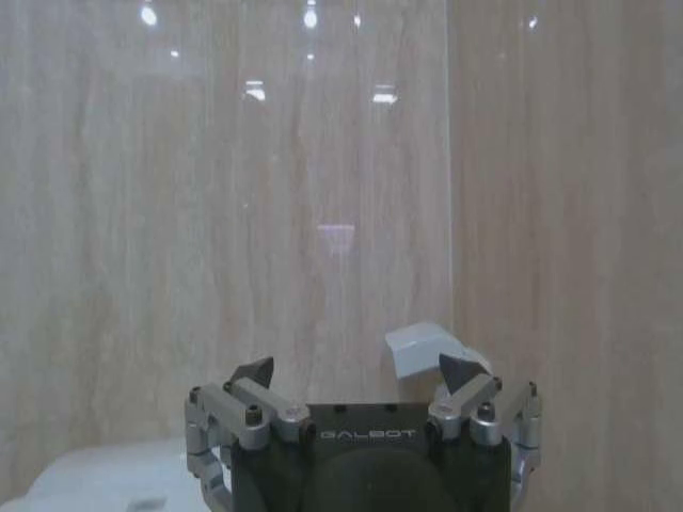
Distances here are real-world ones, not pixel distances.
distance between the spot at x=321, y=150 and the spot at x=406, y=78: 0.193 metres.
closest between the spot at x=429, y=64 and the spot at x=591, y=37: The spot at x=591, y=37.
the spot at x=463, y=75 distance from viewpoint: 0.622 metres.
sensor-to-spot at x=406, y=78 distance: 0.658 metres.
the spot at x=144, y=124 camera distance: 0.629 metres.
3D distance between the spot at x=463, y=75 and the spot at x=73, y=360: 0.788 metres.
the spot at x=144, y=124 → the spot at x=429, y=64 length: 0.538 metres.
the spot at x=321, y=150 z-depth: 0.644 metres.
